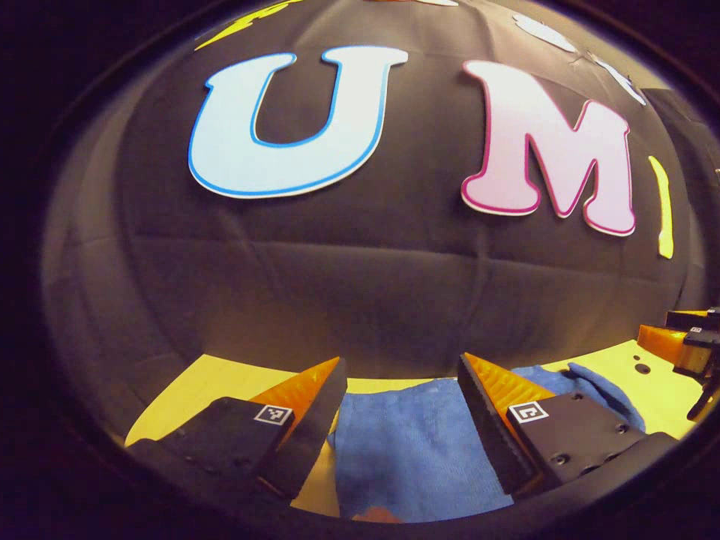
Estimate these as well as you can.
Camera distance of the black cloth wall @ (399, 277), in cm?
32.5 cm
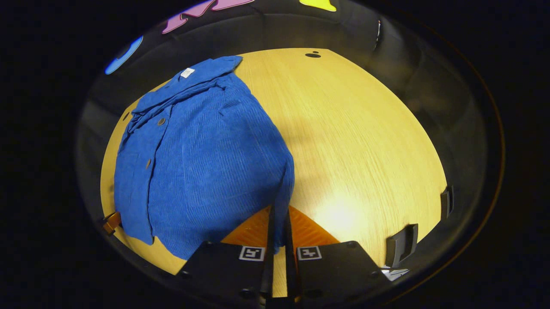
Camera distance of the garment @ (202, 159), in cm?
16.7 cm
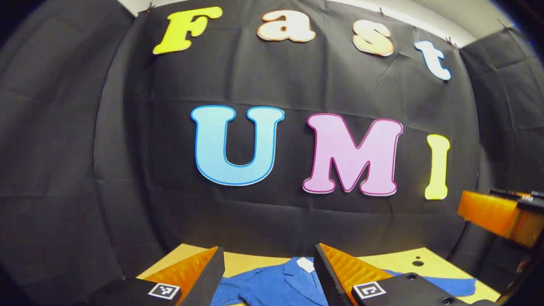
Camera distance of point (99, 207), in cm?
63.6 cm
